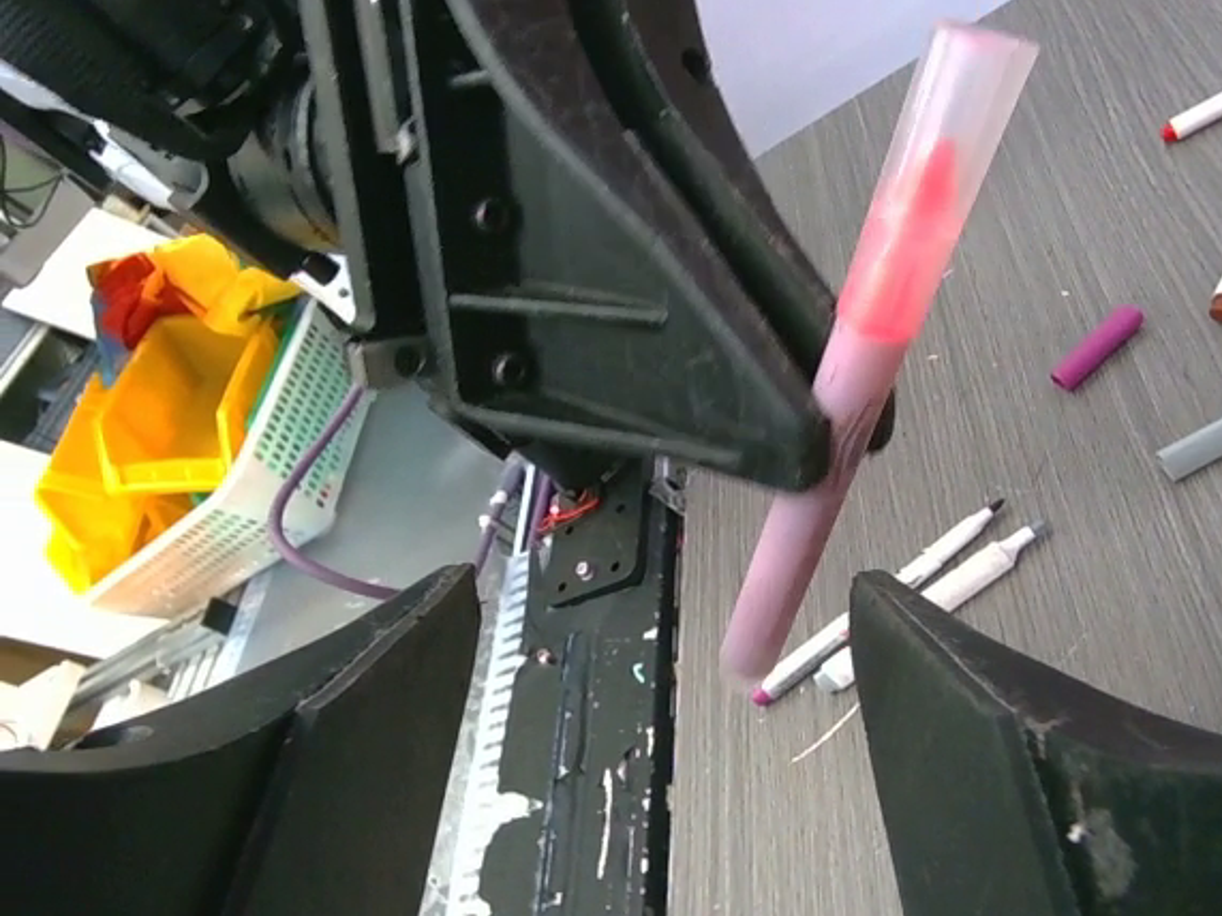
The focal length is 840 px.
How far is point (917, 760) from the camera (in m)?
0.107
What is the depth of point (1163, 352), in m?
0.339
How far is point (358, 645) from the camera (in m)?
0.103
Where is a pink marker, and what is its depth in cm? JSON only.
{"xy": [972, 73], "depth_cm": 9.5}
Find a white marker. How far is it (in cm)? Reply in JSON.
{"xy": [996, 559], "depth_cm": 32.9}
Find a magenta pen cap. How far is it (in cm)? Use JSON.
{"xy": [1120, 326], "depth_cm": 34.7}
